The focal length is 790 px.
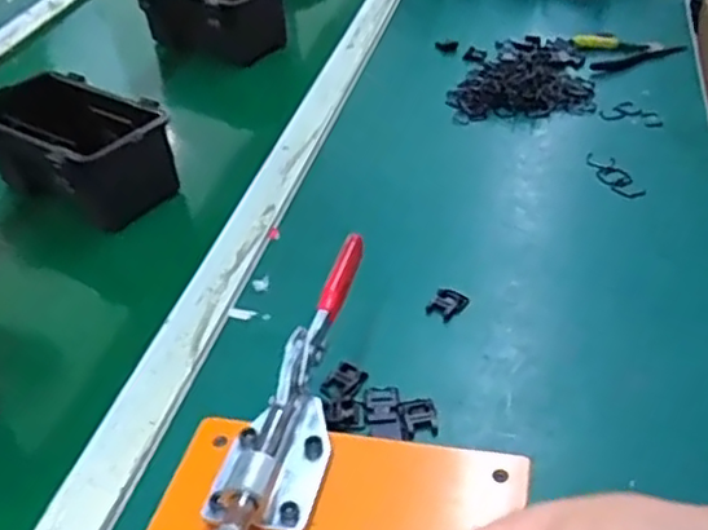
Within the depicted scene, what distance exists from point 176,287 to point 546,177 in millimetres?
380

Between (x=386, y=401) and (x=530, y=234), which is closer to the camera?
(x=386, y=401)

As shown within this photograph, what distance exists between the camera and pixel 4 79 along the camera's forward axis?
1.091m

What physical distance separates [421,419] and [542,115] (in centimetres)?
46.7

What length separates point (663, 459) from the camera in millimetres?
486

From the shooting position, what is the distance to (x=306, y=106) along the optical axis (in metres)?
0.883

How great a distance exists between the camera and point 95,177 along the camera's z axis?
70.7 centimetres

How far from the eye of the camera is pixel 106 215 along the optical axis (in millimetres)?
742

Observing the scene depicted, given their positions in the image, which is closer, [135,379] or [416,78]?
[135,379]

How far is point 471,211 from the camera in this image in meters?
0.718

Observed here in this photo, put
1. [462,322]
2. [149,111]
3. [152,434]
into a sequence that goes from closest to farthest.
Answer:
[152,434], [462,322], [149,111]

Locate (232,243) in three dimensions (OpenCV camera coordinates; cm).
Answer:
(-10.3, -1.7, 70.5)

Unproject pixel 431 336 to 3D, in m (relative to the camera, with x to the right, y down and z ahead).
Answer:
(0.060, 0.055, 0.591)

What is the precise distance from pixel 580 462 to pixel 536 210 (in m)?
0.286

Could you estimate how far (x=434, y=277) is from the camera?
0.637 m

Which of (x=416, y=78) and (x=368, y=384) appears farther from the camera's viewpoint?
(x=416, y=78)

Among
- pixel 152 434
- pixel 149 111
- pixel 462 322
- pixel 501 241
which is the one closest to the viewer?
pixel 152 434

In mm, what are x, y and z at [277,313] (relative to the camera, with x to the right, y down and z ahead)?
(-57, 39, 628)

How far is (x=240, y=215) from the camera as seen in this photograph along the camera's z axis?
745 millimetres

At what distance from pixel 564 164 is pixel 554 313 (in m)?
0.234

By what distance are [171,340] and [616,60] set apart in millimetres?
658

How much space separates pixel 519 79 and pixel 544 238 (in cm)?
28.9

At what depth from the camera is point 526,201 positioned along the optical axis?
0.725m
